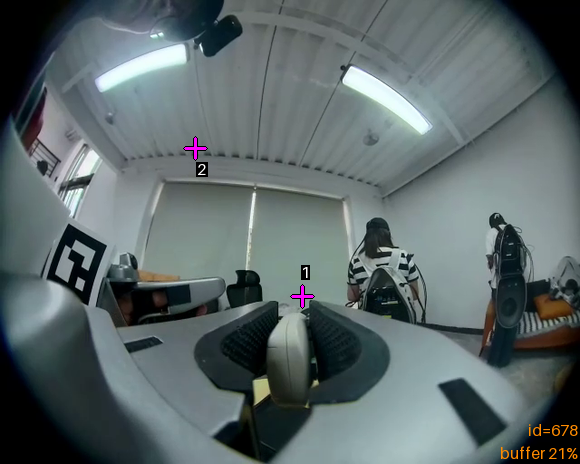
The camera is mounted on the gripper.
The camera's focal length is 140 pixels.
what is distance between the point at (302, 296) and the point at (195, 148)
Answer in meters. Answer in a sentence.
It comes to 3.82 m.
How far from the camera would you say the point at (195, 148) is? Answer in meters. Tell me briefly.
2.24 m.
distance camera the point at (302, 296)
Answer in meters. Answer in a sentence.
The point at (302, 296) sits about 2.75 m away.
